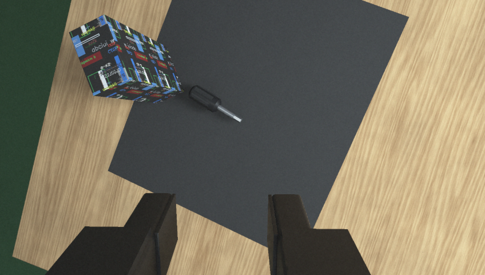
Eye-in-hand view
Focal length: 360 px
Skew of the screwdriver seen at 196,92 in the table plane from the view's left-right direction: 31°
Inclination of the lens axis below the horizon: 79°
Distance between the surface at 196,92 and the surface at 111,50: 13.7 centimetres
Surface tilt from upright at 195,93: 84°
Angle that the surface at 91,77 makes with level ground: 0°
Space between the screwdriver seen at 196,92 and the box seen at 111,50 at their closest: 1.1 centimetres
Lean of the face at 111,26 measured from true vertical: 1°
